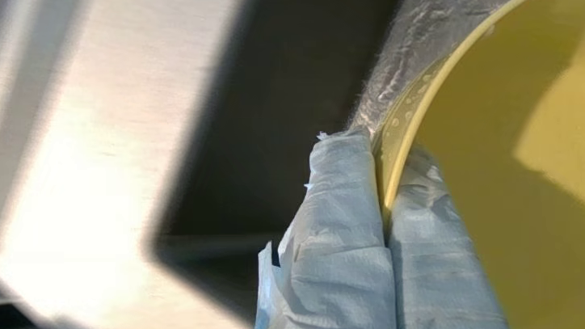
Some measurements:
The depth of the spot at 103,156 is 41.8 centimetres.
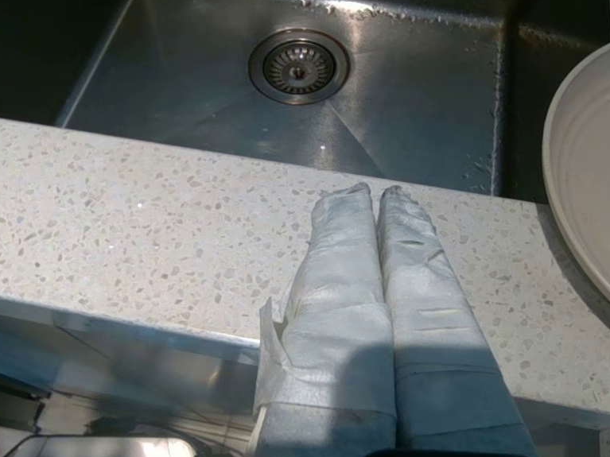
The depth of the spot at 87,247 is 25.3 centimetres.
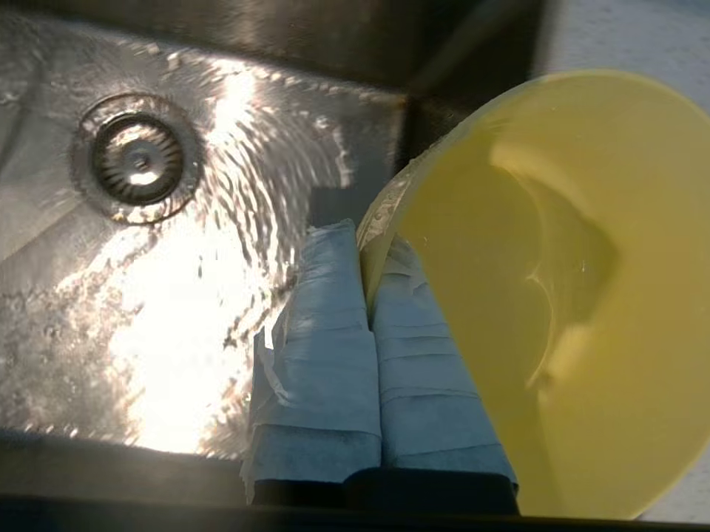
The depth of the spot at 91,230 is 43.2 centimetres.
